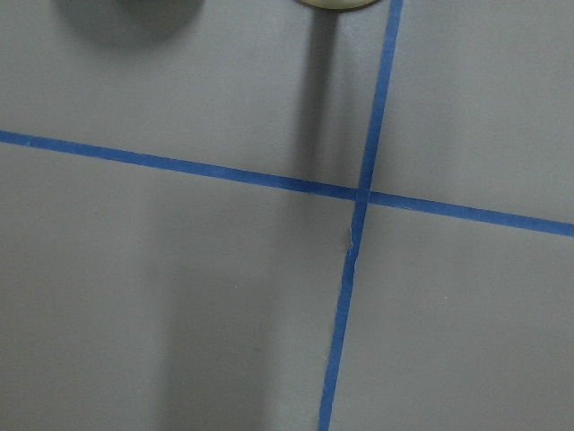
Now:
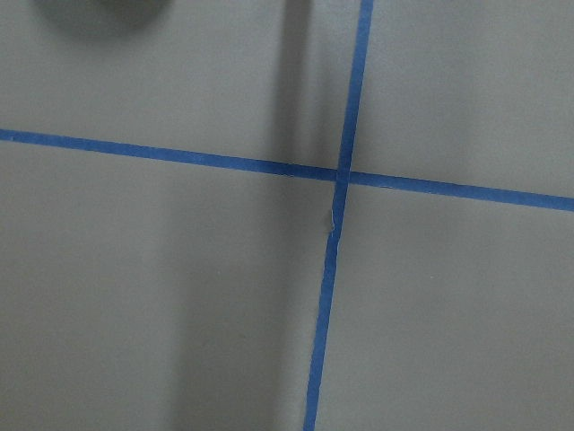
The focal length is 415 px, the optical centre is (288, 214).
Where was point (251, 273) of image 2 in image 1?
[268, 288]
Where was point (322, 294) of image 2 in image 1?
[338, 310]
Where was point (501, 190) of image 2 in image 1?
[515, 216]
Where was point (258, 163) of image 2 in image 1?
[279, 180]
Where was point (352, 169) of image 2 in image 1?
[372, 189]
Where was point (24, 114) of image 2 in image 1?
[42, 119]
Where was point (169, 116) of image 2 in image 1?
[191, 128]
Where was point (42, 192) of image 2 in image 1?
[58, 199]
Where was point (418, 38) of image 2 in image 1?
[440, 64]
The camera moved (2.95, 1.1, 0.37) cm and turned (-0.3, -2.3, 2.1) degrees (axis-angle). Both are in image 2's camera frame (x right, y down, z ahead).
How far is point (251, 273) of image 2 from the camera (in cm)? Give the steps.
Match in image 1: (268, 288)
Lens distortion: small
Corrected for the turn = (268, 288) rotated by (0.3, 2.3, -2.1) degrees = (287, 286)
Shift in x = 287 - 251 = 36 px
Pixels from centre = 287 - 288 = -1 px
Depth = (focal length × move right - pixels from centre × move ahead) / shift = (415 × 2.95 - (-1) × 0.37) / 36 = (1224.25 - (-0.37)) / 36 = 1224.62 / 36 = 34.0 cm
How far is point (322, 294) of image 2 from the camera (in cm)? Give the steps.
Match in image 1: (338, 310)
Lens distortion: small
Corrected for the turn = (338, 310) rotated by (0.3, 2.3, -2.1) degrees = (358, 306)
Shift in x = 358 - 322 = 36 px
Pixels from centre = 358 - 288 = 70 px
Depth = (focal length × move right - pixels from centre × move ahead) / shift = (415 × 2.95 - 70 × 0.37) / 36 = (1224.25 - 25.9) / 36 = 1198.35 / 36 = 33.3 cm
